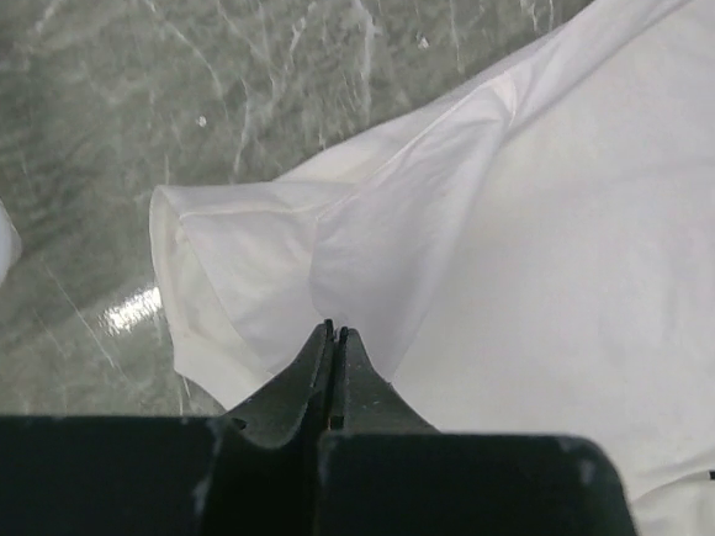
How far back from the lens is the grey marble-pattern table seen at <152, 81>? Reply in plain English.
The camera's distance to the grey marble-pattern table seen at <152, 81> comes out to 33.9 centimeters.

Looking at this photo, what's the depth of pixel <407, 307>? Reply in plain English.
The depth at pixel <407, 307> is 34.8 centimeters.

In this image, is pixel <201, 306> over 80 centimeters away from the camera? Answer yes or no.
No.

Length of the straight line joining pixel <79, 187> and the grey marble-pattern table seen at <152, 81>? Reply in plain English.
Taking depth into account, pixel <79, 187> and the grey marble-pattern table seen at <152, 81> are 8.9 centimeters apart.

From the viewpoint of this shot, is pixel <285, 516> under 8.8 centimeters away? Answer yes or no.
Yes.

If you stretched a string from pixel <242, 30> straight to pixel <197, 388>, how long would it be? Reply in plain English.
A string stretched from pixel <242, 30> to pixel <197, 388> would measure 25.9 centimeters.

